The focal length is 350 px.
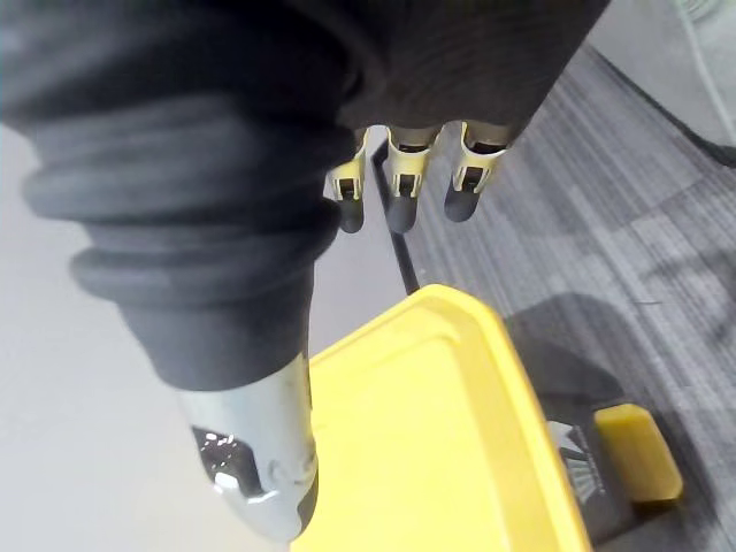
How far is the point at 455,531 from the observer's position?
255mm

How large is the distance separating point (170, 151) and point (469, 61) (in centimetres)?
5.5

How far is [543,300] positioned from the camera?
0.663 m

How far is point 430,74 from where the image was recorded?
66mm

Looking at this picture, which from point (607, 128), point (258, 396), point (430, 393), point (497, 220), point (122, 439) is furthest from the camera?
point (497, 220)

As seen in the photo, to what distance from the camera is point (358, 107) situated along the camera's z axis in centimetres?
6.5

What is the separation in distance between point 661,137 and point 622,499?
552 mm

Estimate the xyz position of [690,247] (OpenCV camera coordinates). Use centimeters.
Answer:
(49.0, -5.9, 51.2)

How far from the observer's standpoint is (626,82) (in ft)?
1.992

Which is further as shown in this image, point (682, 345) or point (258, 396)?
point (682, 345)

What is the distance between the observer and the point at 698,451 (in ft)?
1.497

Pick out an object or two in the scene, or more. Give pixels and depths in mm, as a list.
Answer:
- lid [437,436]: 285 mm

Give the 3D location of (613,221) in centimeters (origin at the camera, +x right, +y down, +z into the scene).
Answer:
(43.5, -11.4, 59.8)

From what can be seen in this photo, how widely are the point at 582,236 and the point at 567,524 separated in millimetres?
554

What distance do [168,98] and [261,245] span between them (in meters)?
0.020

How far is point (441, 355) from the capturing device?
0.300m

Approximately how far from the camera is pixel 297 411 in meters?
0.067

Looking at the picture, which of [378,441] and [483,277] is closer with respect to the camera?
[378,441]
